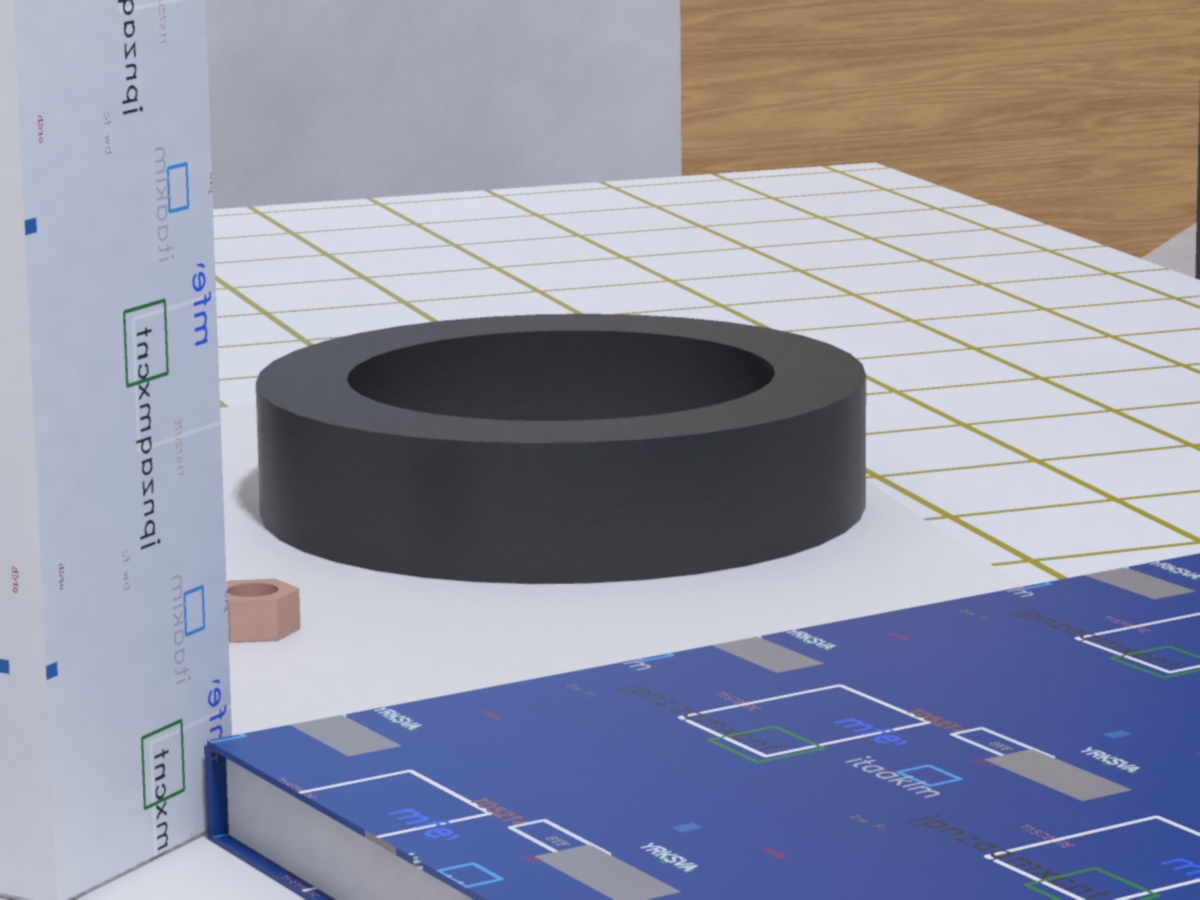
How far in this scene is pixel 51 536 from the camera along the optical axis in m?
0.482

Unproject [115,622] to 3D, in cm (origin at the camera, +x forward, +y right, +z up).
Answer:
(49.6, -6.2, -2.2)

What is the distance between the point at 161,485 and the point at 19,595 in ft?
0.090

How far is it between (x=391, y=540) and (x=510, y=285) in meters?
0.265

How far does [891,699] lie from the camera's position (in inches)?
20.75

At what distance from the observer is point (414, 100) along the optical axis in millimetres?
1220

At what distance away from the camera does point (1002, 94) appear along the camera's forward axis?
3.619 metres

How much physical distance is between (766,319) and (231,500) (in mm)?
198

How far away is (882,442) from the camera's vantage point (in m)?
0.746

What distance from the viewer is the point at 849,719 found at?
51.8 centimetres

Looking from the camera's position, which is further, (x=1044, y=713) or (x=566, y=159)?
(x=566, y=159)

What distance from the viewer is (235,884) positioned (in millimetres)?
500

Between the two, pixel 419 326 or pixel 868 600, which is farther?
pixel 419 326

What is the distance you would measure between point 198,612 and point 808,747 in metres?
0.082

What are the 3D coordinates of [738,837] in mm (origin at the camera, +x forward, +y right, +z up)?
(472, 17, -47)

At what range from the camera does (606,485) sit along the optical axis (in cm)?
63.7

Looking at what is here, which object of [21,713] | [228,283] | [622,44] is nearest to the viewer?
[21,713]

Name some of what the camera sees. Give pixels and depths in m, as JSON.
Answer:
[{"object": "nut", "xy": [262, 610], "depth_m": 0.608}]
